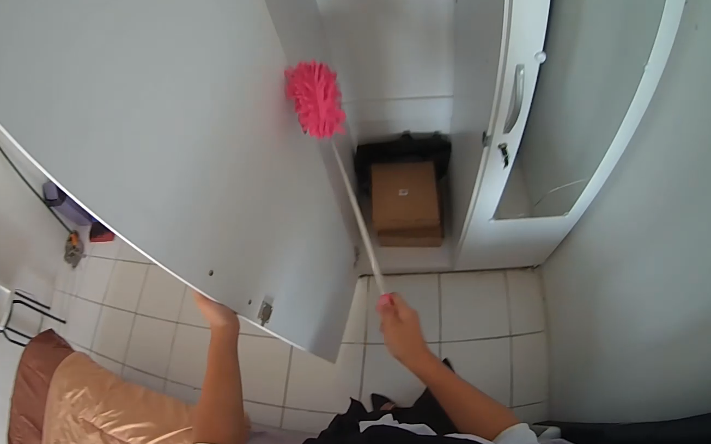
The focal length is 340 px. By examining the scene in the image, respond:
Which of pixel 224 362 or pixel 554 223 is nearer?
pixel 224 362

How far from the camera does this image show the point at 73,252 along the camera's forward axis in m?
1.77

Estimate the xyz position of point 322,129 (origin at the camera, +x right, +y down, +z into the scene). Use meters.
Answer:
(-0.050, -0.142, 0.501)

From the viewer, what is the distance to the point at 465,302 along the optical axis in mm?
1337

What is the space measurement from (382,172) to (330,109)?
2.685 feet

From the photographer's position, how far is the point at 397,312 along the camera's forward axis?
44.5cm

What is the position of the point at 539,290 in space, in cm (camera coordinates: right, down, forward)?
(81.8, 31.6, 130.2)

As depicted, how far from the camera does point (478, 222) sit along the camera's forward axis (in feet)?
3.18

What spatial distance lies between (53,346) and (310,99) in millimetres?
1397

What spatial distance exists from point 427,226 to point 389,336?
0.87 meters

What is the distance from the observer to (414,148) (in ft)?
4.12

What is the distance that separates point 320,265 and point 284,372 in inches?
26.98

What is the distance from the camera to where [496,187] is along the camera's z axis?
799 millimetres

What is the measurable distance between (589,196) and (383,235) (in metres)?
0.79

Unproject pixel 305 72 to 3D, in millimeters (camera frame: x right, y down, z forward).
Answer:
(-78, -245, 503)

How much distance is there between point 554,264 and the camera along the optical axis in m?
1.15

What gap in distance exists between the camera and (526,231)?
3.309 ft

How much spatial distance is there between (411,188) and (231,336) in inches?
38.20

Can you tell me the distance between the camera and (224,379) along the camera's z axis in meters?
0.40
